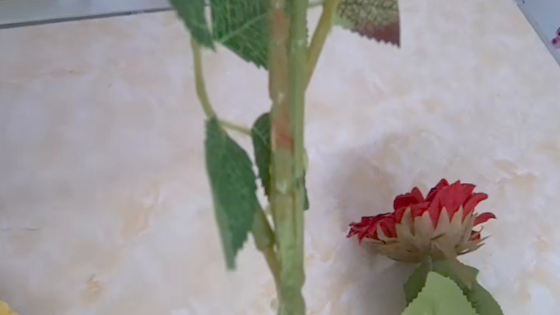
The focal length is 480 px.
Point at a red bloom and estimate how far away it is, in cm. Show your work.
Position in the image: (426, 228)
Opposite edges: (411, 190), (430, 257)
Size in pixels = sqrt((430 - 411)^2 + (257 - 190)^2) = 70 px
Physical size ≈ 4.3 cm
Depth = focal length * physical size / size in pixels = 480 * 4.3 / 70 = 29.5 cm
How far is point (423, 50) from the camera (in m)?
0.482
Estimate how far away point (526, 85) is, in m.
0.520
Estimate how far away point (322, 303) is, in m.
0.325
